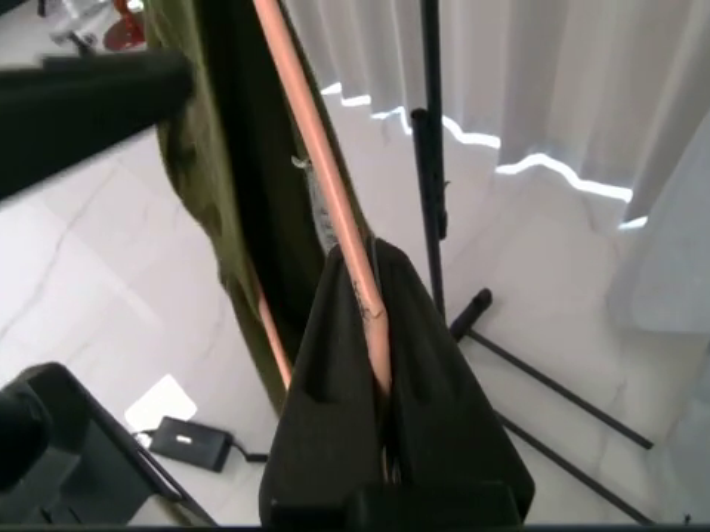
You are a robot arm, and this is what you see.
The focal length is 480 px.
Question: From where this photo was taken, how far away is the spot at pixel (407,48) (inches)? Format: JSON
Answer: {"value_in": 60.1}

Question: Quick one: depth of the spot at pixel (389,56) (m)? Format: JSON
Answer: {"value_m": 1.624}

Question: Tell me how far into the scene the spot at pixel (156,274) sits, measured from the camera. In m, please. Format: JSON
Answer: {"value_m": 1.548}

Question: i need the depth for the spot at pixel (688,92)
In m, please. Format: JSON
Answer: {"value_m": 1.096}

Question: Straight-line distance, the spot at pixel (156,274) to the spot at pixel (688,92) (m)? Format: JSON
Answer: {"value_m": 1.523}

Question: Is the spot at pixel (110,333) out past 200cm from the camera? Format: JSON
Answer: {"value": false}

